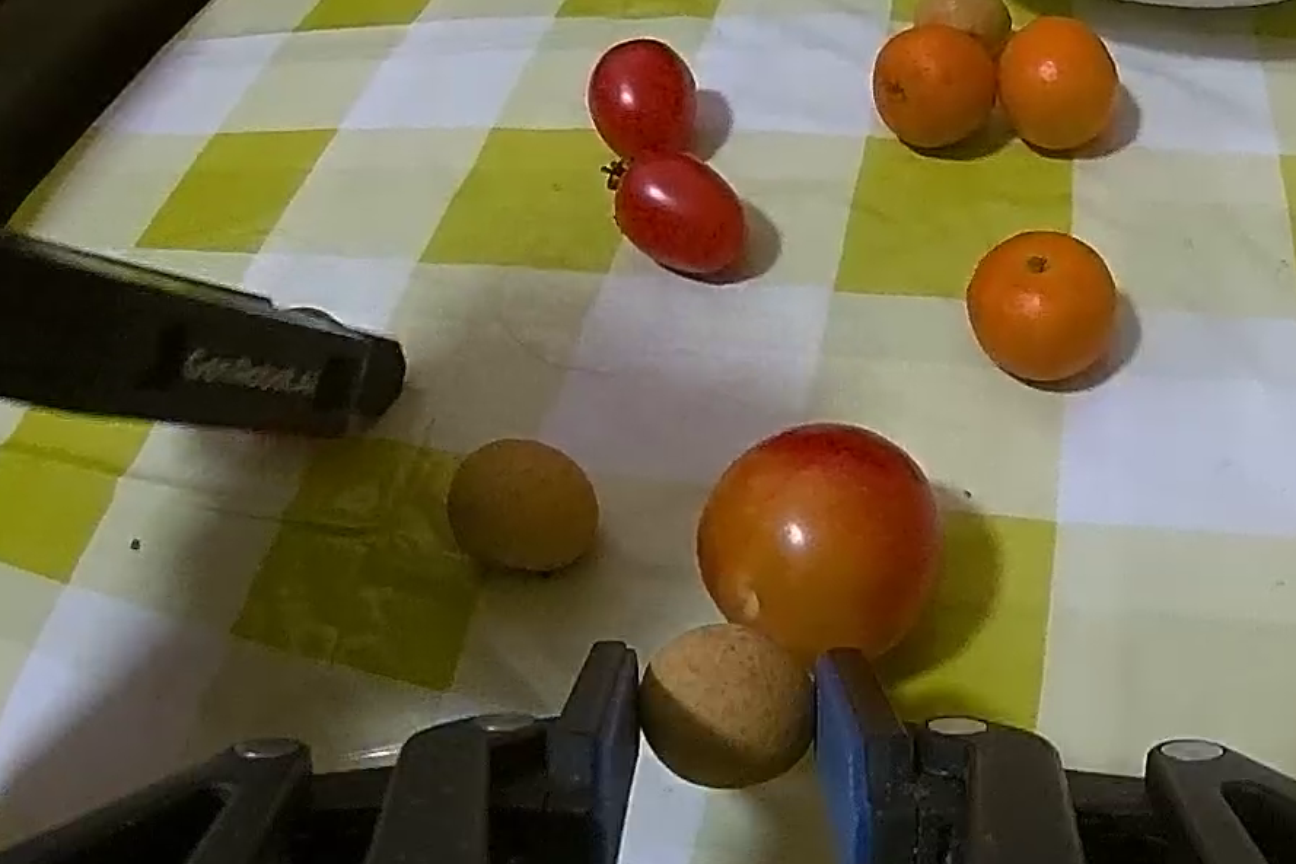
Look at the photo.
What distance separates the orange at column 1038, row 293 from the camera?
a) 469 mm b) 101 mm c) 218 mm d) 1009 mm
c)
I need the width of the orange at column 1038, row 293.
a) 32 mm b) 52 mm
a)
